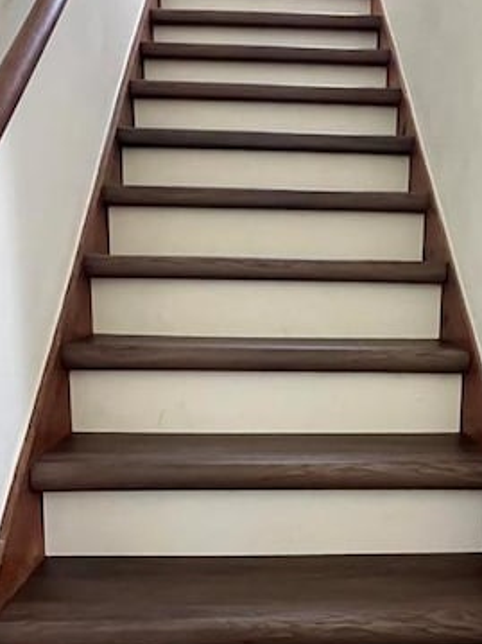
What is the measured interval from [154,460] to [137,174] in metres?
1.05

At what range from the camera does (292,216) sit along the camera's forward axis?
6.58 feet

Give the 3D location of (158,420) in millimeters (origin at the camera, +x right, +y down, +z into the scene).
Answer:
(-161, 198, 1635)

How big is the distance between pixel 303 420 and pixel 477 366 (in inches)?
14.0

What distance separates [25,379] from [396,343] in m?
0.78

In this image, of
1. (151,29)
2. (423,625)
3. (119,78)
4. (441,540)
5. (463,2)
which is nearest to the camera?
(423,625)

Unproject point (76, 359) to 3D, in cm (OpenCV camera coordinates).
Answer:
(-32, 8, 162)

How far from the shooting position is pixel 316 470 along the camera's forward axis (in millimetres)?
1383

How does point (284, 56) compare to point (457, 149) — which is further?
point (284, 56)

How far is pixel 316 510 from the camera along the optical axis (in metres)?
1.42

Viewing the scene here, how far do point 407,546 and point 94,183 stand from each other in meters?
1.13

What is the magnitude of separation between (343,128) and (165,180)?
580 millimetres

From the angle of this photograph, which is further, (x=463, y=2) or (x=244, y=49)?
(x=244, y=49)

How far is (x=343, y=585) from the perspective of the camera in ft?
4.24

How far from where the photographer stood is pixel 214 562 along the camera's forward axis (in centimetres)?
140

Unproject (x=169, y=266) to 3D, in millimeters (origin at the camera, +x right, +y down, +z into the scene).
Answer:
(-152, -117, 1813)

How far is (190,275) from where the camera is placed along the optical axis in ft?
5.94

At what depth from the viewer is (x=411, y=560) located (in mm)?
1395

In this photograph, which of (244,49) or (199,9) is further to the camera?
(199,9)

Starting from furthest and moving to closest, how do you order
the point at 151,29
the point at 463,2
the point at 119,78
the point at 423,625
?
the point at 151,29
the point at 119,78
the point at 463,2
the point at 423,625

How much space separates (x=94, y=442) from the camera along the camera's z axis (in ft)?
5.17

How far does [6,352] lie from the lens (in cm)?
136

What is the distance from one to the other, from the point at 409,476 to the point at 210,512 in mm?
351
